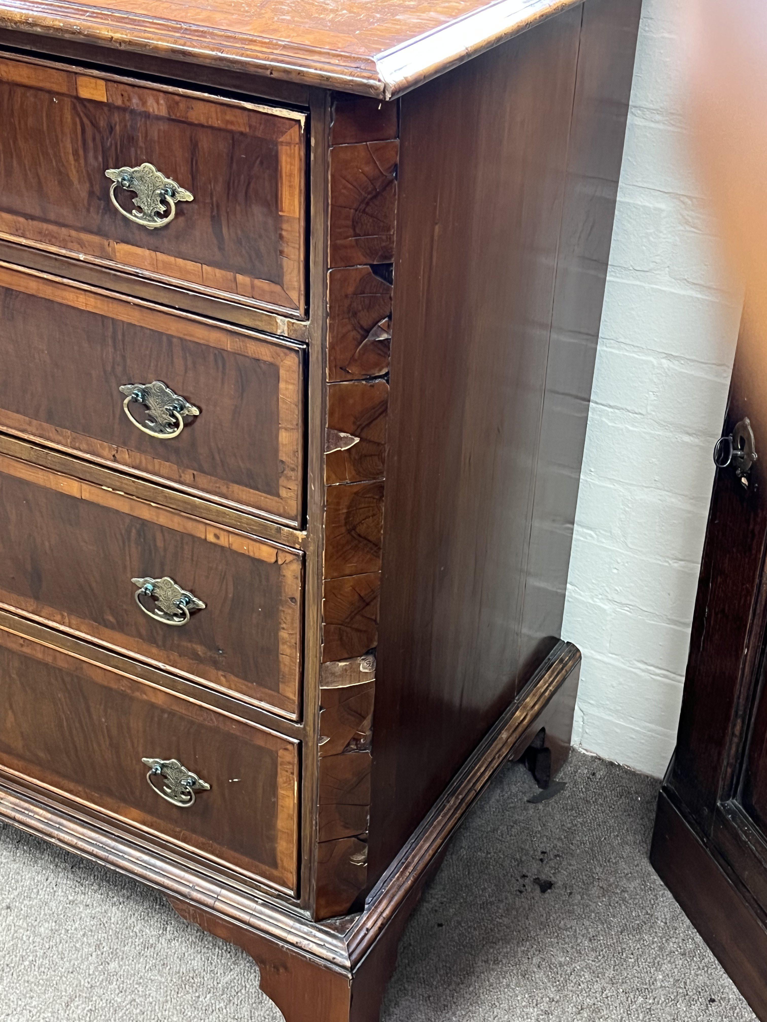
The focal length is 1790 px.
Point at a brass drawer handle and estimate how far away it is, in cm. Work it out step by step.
Location: (147, 194)
Edge pixels: (104, 172), (175, 208)
Apparent size = √((175 - 104)² + (208 - 172)²) = 80 px
Physical size ≈ 7.5 cm
Depth = focal length × physical size / apparent size = 1790 × 7.5 / 80 = 167.8 cm
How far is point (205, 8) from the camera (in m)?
1.636
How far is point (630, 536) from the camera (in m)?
2.376
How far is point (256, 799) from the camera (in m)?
1.994
